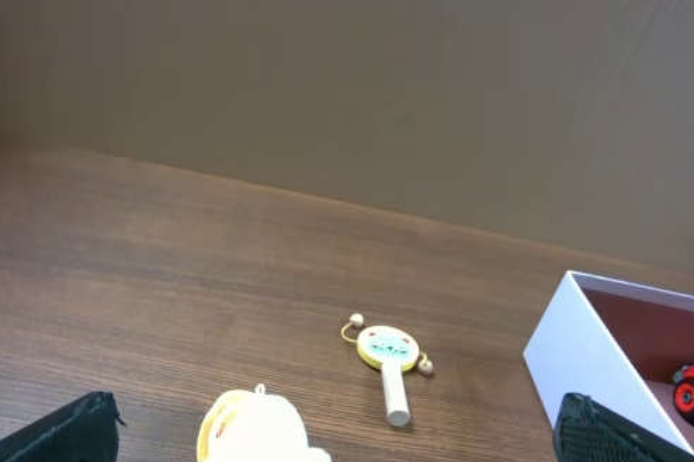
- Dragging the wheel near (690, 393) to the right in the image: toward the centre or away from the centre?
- away from the centre
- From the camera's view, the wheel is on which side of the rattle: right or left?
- right
